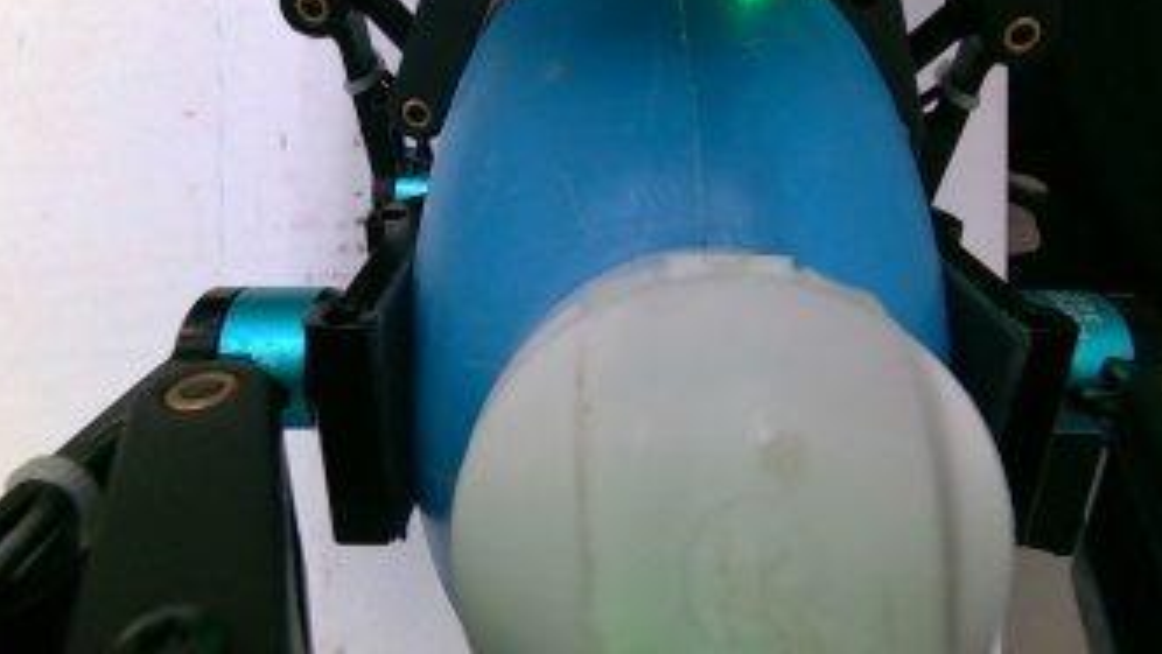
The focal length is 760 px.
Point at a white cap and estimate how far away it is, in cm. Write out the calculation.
Position in the image: (733, 480)
Edge pixels: (470, 452), (992, 452)
Size in pixels = 992 - 470 = 522 px
Actual size ≈ 4.0 cm
Depth = focal length × actual size / size in pixels = 760 × 4.0 / 522 = 5.8 cm
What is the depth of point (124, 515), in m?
0.058
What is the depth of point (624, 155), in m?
0.076
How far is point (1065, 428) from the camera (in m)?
0.079
